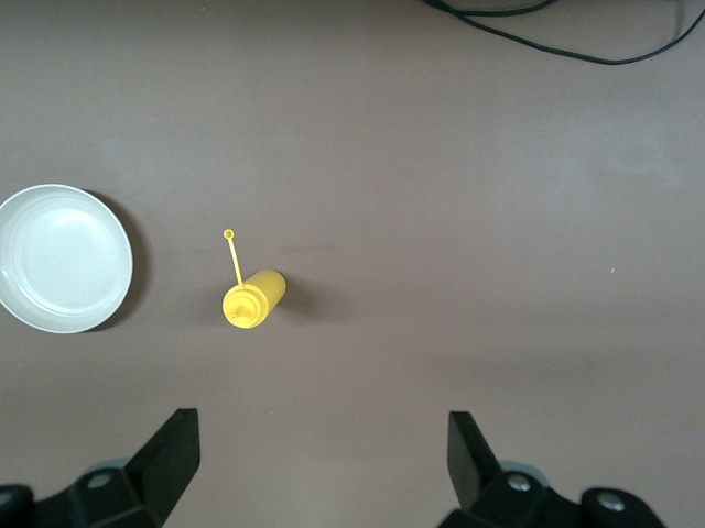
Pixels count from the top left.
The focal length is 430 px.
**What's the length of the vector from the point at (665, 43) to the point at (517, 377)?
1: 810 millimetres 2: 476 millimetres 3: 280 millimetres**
2

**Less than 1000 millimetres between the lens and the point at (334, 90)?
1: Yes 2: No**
1

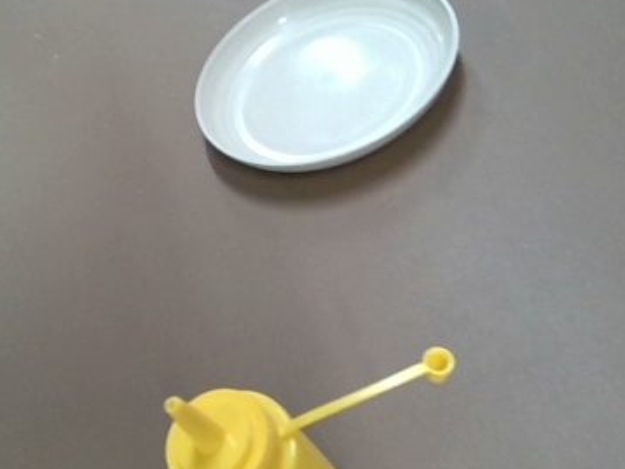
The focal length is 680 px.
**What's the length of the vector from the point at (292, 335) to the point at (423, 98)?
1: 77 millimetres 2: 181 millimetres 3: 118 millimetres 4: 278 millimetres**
2

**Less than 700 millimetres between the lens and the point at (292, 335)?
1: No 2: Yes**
2

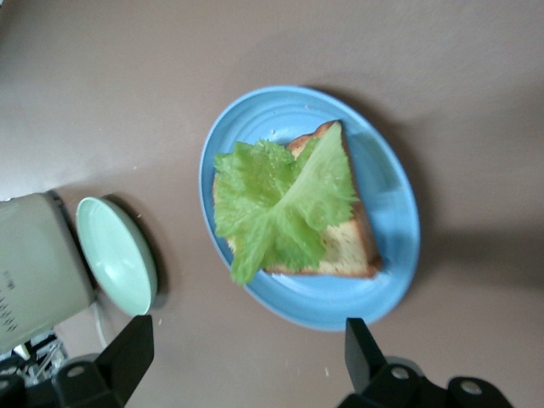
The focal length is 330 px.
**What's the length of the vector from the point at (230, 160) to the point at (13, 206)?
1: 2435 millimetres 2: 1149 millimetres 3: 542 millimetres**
3

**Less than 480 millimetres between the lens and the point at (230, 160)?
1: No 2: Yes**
2

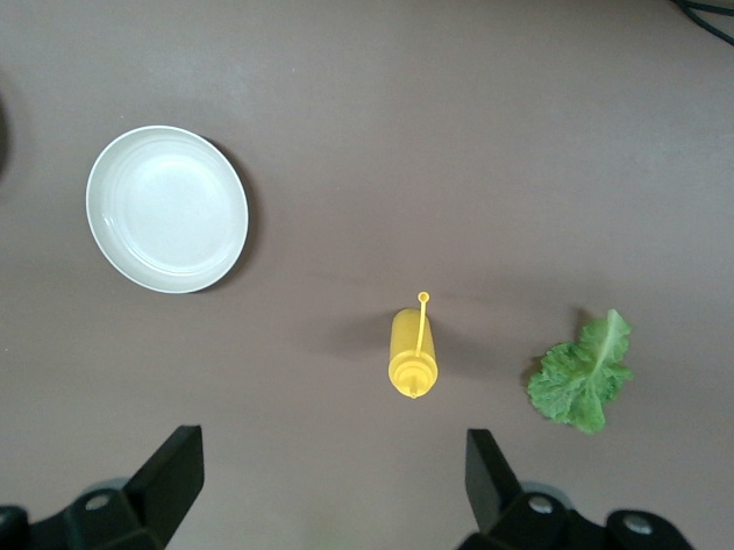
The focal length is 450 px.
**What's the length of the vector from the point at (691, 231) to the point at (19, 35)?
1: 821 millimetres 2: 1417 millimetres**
1

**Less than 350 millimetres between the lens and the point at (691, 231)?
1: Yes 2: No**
2

